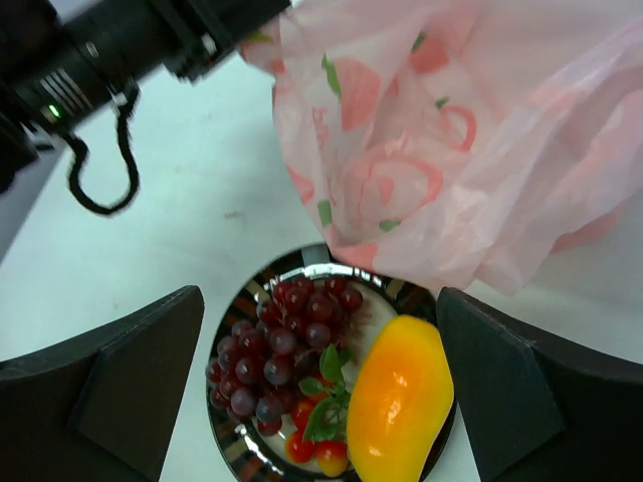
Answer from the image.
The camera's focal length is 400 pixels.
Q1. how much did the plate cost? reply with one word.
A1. unknown

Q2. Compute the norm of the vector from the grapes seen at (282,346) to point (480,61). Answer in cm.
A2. 31.7

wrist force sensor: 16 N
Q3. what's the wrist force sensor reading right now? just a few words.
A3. 16 newtons

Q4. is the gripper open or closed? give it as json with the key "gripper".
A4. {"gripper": "open"}

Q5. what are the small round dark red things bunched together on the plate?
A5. a bunch of grapes

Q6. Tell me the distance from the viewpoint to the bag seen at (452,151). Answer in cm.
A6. 35.5

